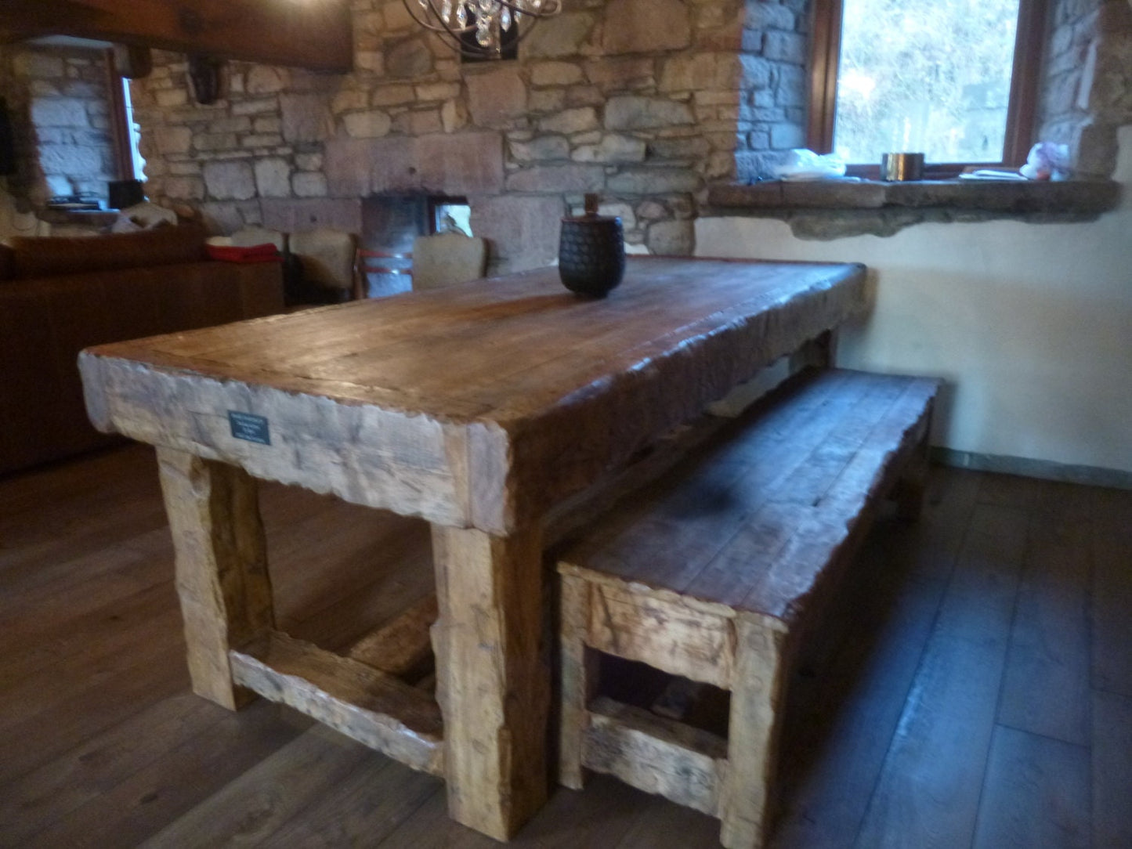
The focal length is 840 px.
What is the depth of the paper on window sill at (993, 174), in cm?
292.9
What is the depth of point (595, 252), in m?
2.051
